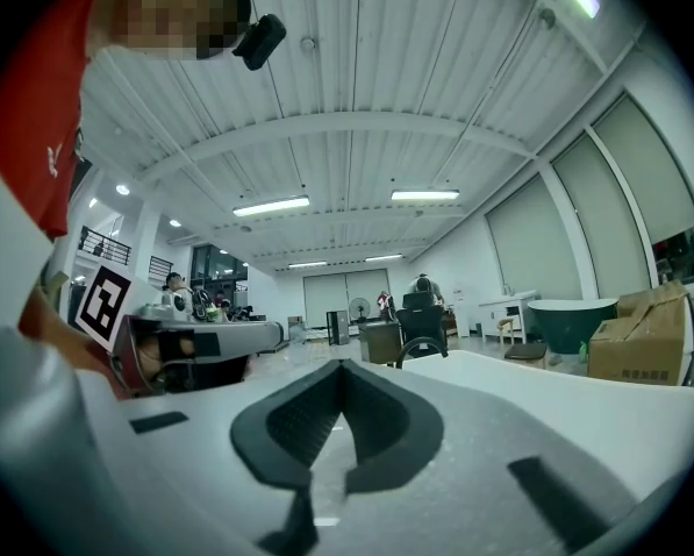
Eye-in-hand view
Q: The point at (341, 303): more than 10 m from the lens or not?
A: no
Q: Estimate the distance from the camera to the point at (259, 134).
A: 1.39 m
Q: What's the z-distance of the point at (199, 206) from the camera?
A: 2.39 m
